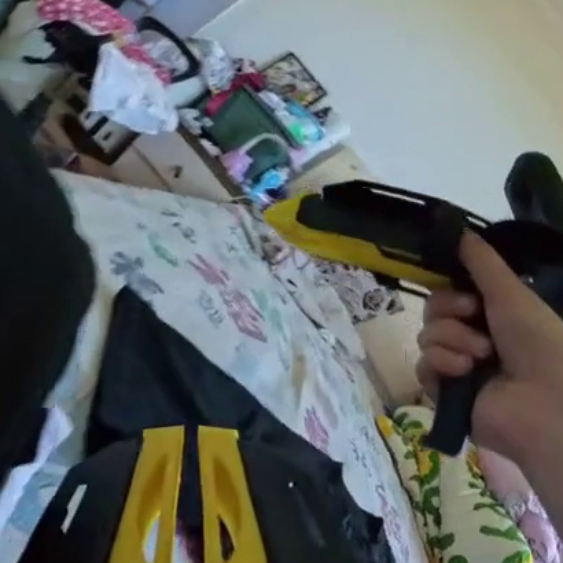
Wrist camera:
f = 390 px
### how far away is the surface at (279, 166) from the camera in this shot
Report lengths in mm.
2032

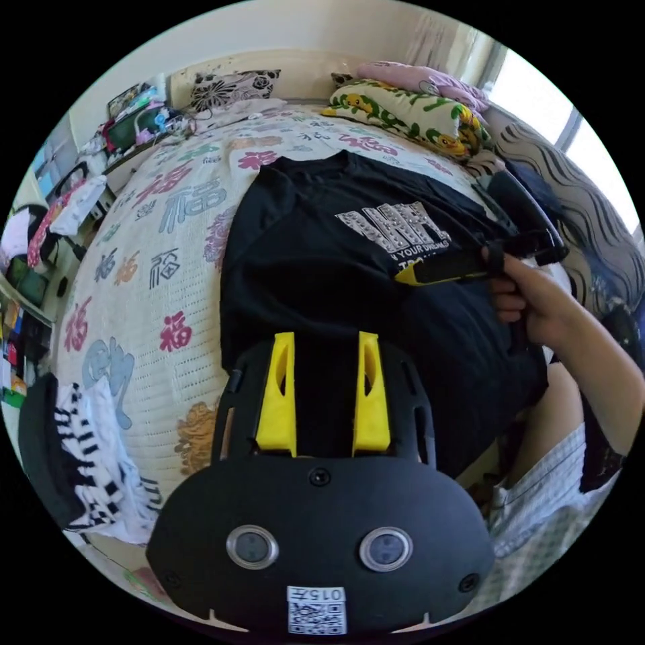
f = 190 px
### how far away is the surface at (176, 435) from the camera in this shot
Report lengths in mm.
162

